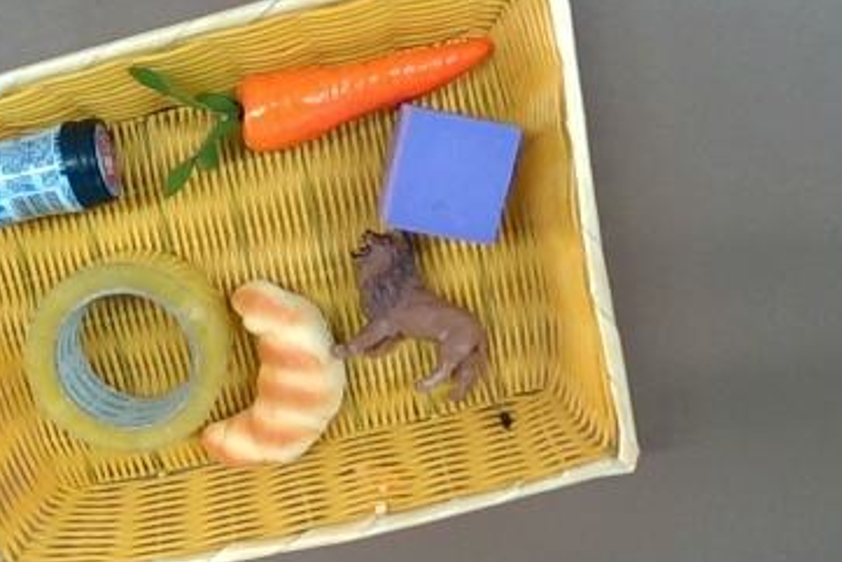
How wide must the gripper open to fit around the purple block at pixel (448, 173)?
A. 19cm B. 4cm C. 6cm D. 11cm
C

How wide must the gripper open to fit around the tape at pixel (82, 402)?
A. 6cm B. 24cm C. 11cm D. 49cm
C

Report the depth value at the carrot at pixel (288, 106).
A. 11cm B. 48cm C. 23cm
B

